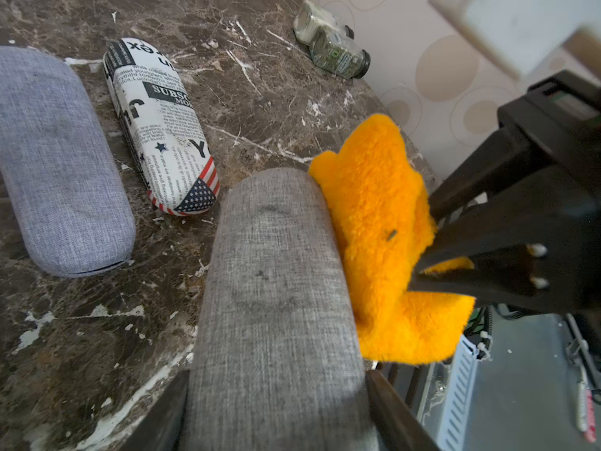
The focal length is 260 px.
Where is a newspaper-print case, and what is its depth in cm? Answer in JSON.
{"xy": [164, 126], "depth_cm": 21.1}
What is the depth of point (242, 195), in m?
0.14
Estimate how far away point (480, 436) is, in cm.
31.0
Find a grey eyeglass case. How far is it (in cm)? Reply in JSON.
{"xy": [270, 286], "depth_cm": 10.2}
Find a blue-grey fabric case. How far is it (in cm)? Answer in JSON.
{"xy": [48, 160], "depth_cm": 16.0}
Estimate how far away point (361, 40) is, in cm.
56.7
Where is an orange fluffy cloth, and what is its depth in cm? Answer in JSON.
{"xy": [380, 229], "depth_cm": 11.0}
